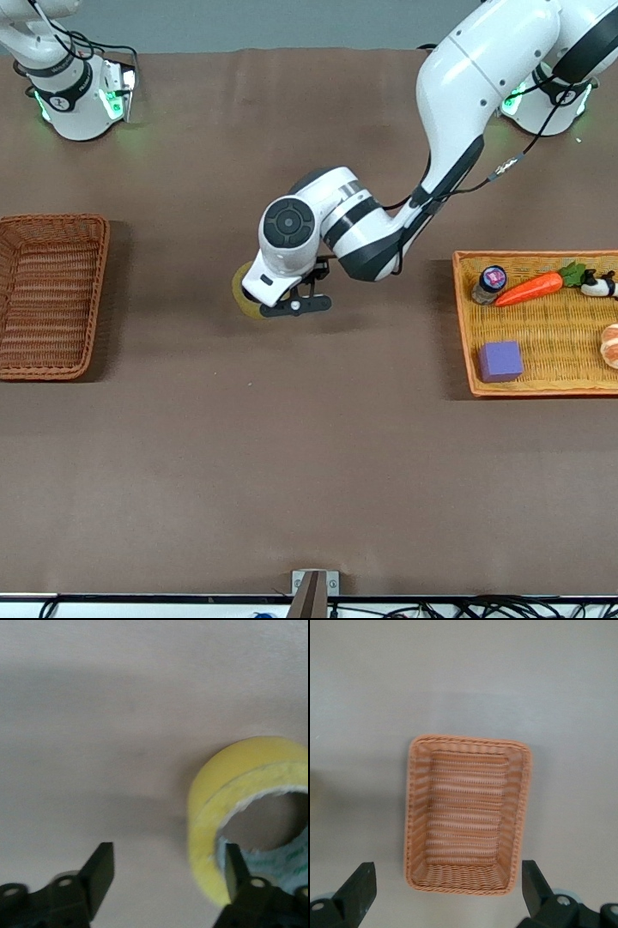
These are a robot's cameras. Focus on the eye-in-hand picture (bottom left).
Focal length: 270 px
depth of the tape at (203,844)	5.6 in
required lateral move for the tape at (203,844)	Right
gripper-frame vertical shift to the tape at (203,844)	Up: 0.8 in
